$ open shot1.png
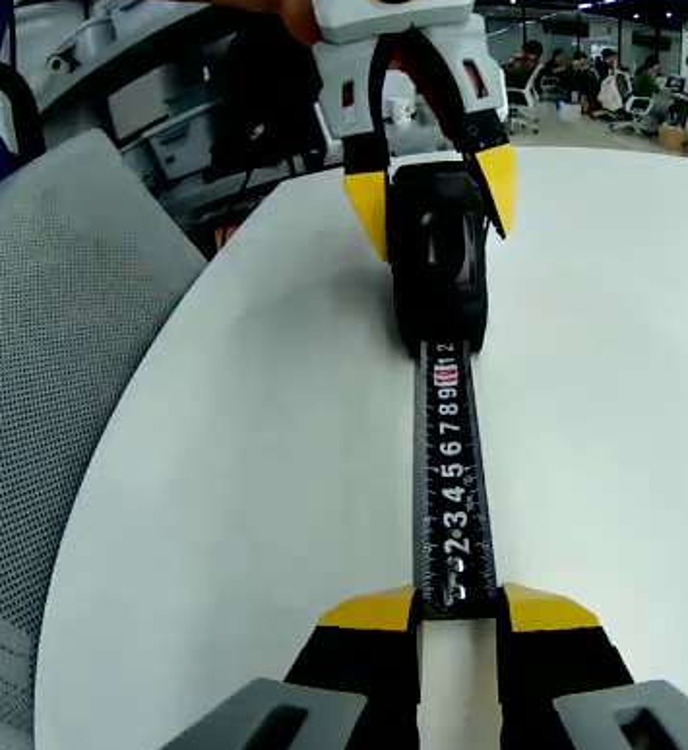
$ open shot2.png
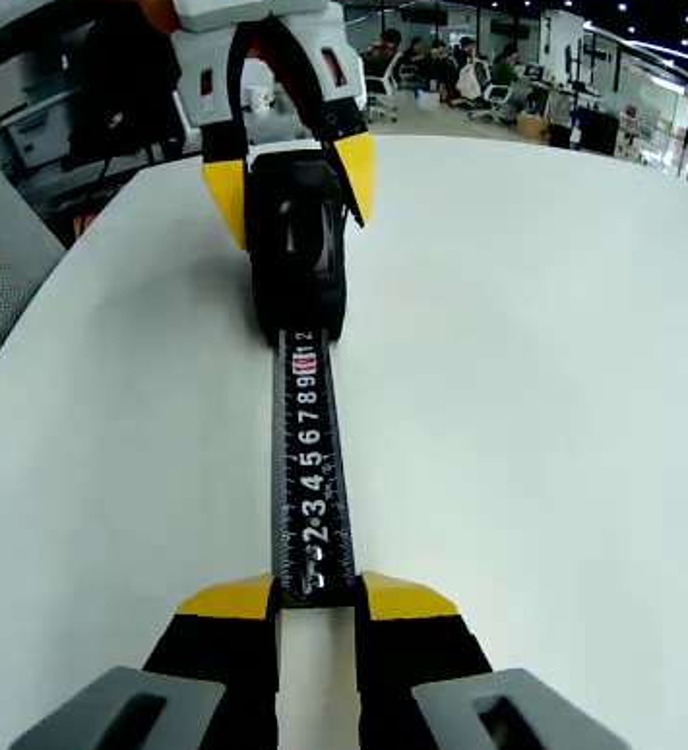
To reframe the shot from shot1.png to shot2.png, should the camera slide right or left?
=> right
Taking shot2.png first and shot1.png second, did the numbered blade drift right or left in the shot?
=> right
